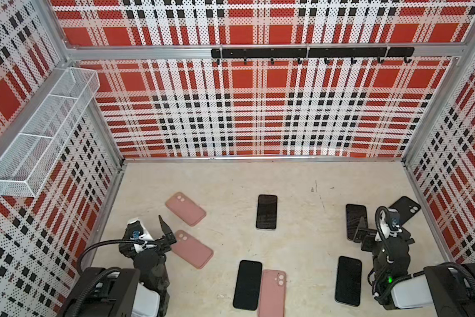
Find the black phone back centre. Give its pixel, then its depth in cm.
(266, 207), 107.7 cm
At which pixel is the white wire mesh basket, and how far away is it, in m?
(28, 162), 0.711 m
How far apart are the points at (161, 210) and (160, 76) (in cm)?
45.0
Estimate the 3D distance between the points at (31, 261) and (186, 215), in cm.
45.6
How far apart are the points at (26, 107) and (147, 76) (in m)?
0.362
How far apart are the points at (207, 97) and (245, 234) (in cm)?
49.1
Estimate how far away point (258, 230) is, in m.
1.019
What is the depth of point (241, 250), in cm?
98.2
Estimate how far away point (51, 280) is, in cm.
86.0
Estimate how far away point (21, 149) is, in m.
0.713
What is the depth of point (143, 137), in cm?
119.8
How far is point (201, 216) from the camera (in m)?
1.057
